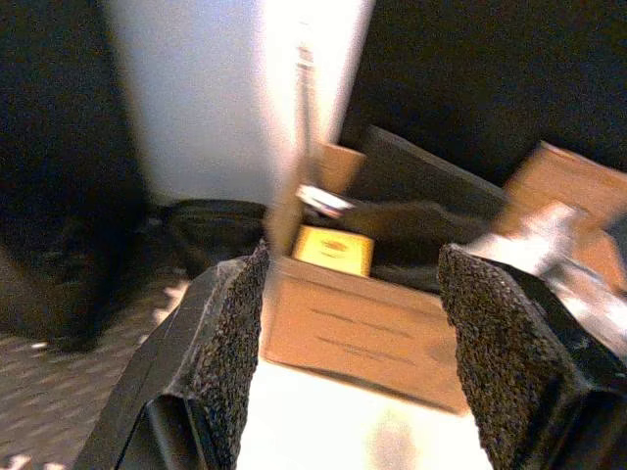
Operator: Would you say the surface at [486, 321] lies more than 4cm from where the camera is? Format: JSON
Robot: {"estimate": true}
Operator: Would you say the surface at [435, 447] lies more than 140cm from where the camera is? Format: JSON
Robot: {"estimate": false}
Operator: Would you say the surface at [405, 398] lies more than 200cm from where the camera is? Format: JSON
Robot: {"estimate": false}
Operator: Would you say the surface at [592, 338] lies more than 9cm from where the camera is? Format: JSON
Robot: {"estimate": false}
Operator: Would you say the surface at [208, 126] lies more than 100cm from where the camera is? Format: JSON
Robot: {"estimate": false}
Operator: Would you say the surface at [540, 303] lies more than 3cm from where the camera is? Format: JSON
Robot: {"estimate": true}
